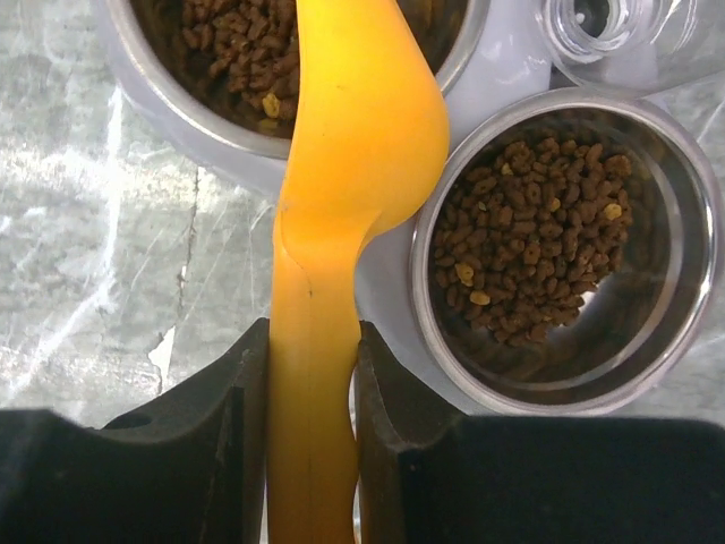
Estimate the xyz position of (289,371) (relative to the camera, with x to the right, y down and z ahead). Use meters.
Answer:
(-0.018, 0.023, 0.116)

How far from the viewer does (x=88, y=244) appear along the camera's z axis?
0.21 meters

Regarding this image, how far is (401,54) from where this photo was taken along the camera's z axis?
127mm

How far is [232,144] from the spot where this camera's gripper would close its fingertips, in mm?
73

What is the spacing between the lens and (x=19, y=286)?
0.21m

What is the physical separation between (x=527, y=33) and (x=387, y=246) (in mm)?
93

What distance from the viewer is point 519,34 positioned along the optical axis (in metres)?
0.18

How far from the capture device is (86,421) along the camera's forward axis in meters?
0.23

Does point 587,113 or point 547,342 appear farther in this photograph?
point 547,342

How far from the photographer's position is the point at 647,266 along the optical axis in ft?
0.75

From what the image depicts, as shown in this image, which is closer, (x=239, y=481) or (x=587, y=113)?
(x=239, y=481)

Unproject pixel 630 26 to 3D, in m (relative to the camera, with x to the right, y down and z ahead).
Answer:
(0.097, -0.089, 0.181)

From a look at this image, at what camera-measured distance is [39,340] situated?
0.22m

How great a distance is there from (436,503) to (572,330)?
0.718 feet

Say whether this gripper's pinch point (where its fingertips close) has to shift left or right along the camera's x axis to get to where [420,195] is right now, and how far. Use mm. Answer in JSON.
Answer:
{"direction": "right", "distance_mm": 30}

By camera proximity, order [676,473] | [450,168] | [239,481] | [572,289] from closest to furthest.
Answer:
[676,473] < [239,481] < [450,168] < [572,289]

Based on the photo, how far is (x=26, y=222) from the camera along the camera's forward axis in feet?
0.68

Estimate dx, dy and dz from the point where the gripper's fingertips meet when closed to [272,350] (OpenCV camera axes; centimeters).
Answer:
(-0.8, 0.1, -2.9)

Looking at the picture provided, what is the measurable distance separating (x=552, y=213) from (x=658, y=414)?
151 millimetres

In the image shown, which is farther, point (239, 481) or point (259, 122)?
point (259, 122)

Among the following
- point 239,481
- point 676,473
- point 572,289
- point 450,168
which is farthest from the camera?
point 572,289

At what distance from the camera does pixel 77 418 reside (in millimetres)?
226

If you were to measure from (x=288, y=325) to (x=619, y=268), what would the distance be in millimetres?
180

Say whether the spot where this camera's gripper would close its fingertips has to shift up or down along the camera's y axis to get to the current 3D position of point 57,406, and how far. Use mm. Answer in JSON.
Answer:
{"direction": "down", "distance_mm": 46}

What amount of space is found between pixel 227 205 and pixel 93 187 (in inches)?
2.32

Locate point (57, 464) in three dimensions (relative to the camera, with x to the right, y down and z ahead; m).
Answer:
(-0.023, 0.014, 0.035)

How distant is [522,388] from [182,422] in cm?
17.5
